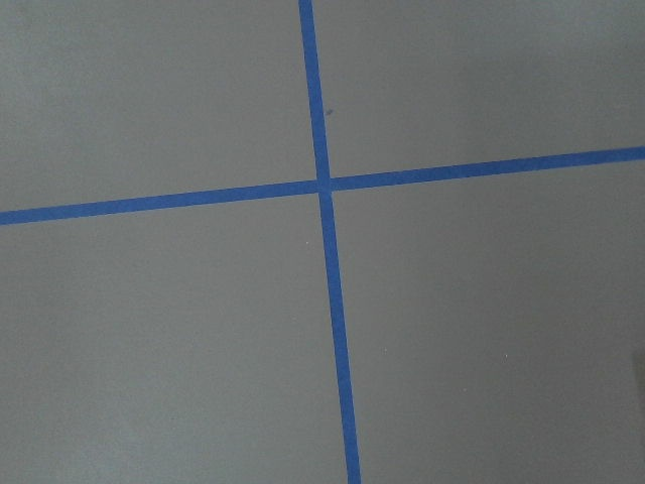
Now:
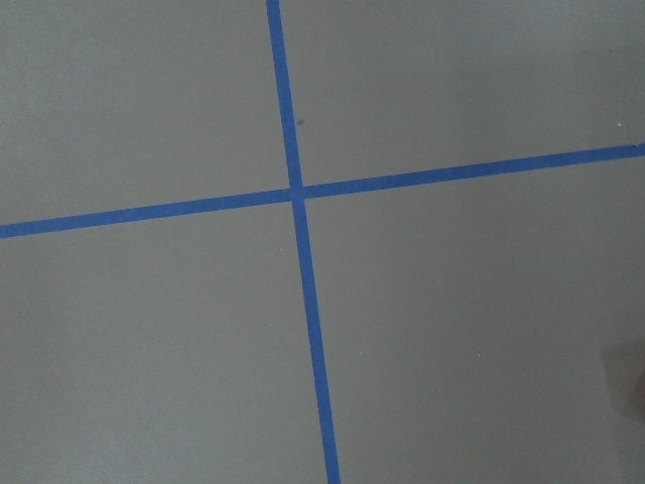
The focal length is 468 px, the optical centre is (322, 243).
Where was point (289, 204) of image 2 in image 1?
[316, 196]
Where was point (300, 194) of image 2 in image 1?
[327, 186]
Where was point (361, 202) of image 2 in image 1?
[389, 195]
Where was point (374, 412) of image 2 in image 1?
[396, 410]
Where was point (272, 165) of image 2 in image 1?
[299, 156]
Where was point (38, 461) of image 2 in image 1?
[55, 450]
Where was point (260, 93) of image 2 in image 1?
[289, 81]
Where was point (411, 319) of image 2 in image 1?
[437, 316]
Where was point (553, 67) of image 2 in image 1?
[592, 61]
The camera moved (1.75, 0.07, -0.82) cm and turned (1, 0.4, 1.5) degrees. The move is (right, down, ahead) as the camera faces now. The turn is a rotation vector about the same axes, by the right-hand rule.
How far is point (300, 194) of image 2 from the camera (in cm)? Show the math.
Match in image 1: (327, 186)
Lens distortion: small
With the camera's turn undone = (327, 186) rotated by (-1, -0.4, -1.5) degrees = (322, 194)
Shift in x = 322 − 300 = 22 px
Pixels from centre = 322 − 322 = 0 px
Depth = (focal length × move right − pixels from centre × move ahead) / shift = (468 × 1.75 − 0 × (-0.82)) / 22 = (819 − 0) / 22 = 819 / 22 = 37.2 cm
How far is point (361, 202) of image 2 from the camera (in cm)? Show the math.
Match in image 1: (389, 195)
Lens distortion: small
With the camera's turn undone = (389, 195) rotated by (-1, -0.4, -1.5) degrees = (384, 202)
Shift in x = 384 − 361 = 23 px
Pixels from centre = 384 − 322 = 62 px
Depth = (focal length × move right − pixels from centre × move ahead) / shift = (468 × 1.75 − 62 × (-0.82)) / 23 = (819 − (-50.84)) / 23 = 869.84 / 23 = 37.8 cm
